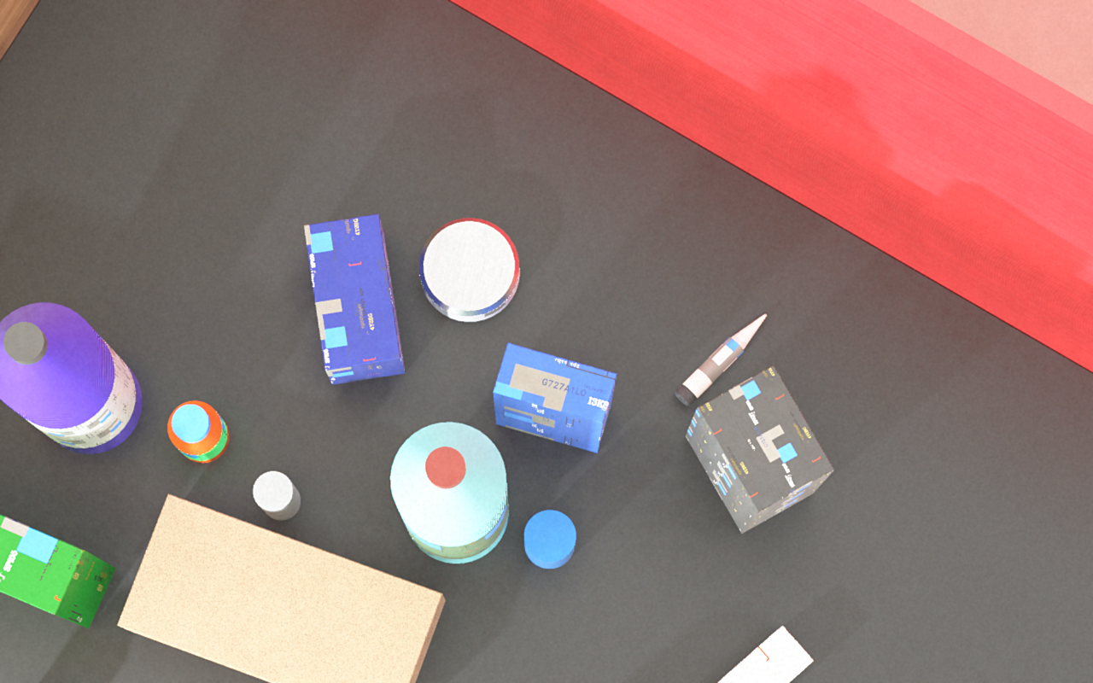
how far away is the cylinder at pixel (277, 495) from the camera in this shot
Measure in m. 2.24
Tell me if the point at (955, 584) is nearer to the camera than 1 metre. No.
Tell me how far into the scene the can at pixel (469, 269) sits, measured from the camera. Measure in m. 2.32
